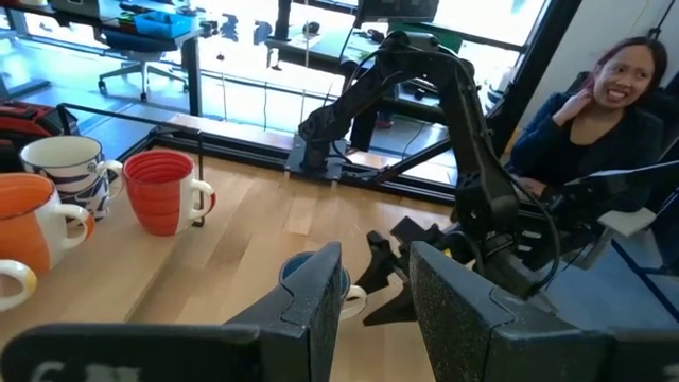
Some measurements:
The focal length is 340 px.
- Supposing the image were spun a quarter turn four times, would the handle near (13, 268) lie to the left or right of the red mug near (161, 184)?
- left
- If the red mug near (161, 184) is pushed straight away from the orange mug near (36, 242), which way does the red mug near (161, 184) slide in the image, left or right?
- right
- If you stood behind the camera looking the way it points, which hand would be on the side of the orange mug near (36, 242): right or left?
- left
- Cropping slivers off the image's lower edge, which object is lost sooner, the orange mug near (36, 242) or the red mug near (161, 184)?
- the orange mug
